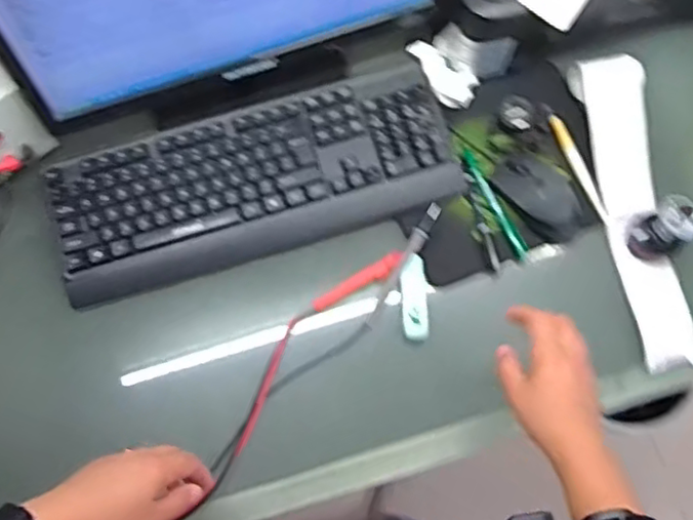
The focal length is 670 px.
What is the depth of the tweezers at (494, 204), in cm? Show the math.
Edge pixels: (464, 149), (525, 258)
Actual span across the line of sight ~ 13.5 cm
Span in the image = sqrt((525 - 464)**2 + (258 - 149)**2) = 125 px
Distance from the camera = focal length * actual span / span in the image = 670 * 13.5 / 125 = 72.4 cm
